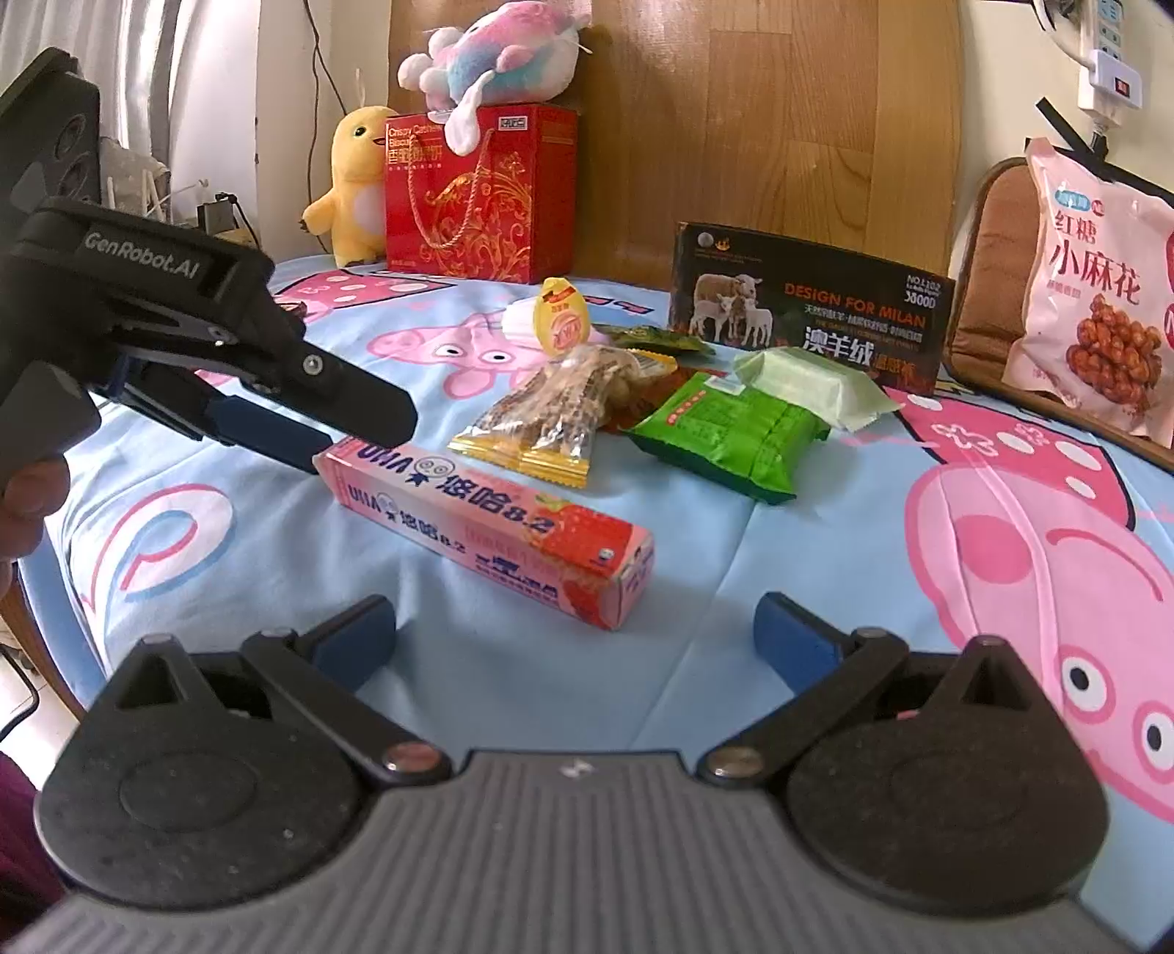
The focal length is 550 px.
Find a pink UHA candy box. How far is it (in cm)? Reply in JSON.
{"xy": [489, 522], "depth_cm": 15.0}
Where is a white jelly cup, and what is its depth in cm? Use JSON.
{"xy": [560, 320], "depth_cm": 31.2}
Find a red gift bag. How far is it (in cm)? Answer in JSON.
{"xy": [478, 198], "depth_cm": 51.9}
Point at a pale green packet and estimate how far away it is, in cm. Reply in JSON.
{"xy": [814, 384], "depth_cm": 26.3}
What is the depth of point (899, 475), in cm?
21.7
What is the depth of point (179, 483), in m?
0.20
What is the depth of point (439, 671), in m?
0.13
